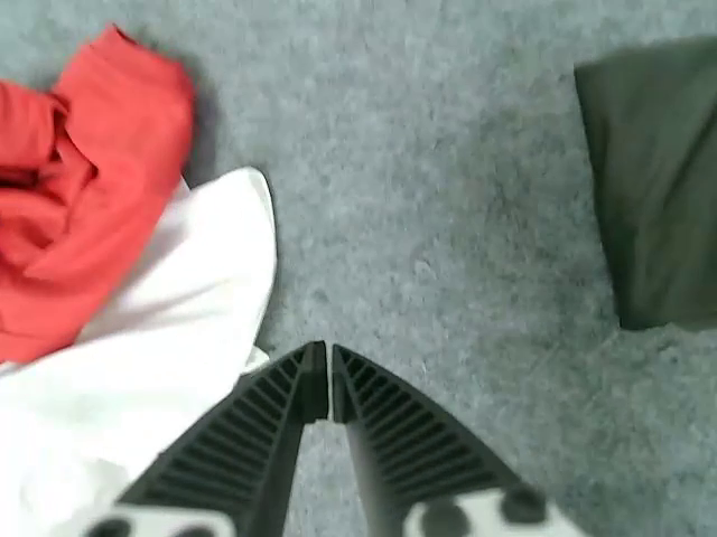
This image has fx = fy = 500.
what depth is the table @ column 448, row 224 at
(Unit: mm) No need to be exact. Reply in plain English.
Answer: Looks like 295 millimeters.
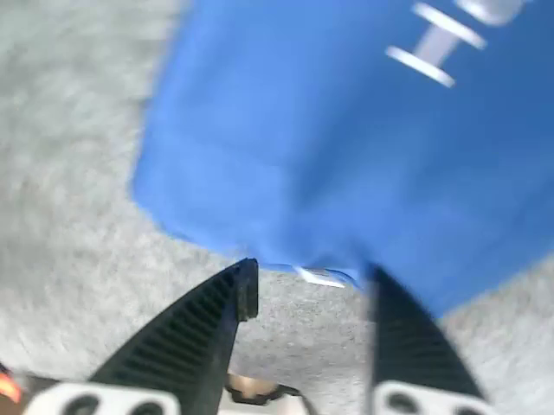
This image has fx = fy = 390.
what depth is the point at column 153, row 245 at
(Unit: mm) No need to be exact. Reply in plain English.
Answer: Looks like 199 millimeters.
